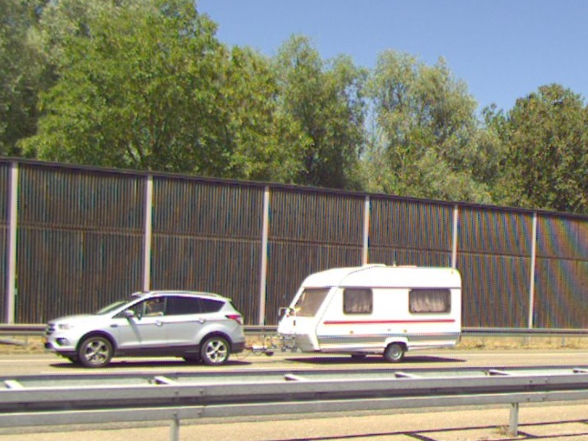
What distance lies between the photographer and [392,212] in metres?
32.1

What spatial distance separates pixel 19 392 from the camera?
23.1ft

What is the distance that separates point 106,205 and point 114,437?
65.5 ft

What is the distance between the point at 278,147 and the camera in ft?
118

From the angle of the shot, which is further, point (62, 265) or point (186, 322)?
point (62, 265)

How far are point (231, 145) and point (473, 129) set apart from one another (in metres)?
19.3

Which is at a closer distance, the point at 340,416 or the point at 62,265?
the point at 340,416

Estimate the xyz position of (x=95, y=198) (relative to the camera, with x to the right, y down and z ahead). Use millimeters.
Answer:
(-6077, -580, 27564)

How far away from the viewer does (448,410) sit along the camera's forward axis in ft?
34.4

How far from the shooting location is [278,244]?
98.8 ft

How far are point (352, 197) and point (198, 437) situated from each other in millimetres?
23374

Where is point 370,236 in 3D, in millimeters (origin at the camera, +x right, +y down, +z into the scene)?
(2839, 590, 31518)

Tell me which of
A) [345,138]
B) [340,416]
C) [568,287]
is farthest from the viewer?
[345,138]

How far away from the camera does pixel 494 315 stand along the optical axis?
919 inches

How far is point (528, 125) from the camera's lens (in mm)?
37711

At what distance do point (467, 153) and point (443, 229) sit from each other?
14199 millimetres

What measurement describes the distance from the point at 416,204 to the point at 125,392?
2586cm

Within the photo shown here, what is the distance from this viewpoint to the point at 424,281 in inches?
882

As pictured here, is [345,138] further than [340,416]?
Yes

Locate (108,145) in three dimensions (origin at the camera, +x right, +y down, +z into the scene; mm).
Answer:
(-6100, -2344, 29707)

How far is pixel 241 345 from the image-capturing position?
20328 millimetres

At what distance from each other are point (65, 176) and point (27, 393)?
68.4 ft

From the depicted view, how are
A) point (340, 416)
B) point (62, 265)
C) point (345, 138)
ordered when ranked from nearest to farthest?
1. point (340, 416)
2. point (62, 265)
3. point (345, 138)
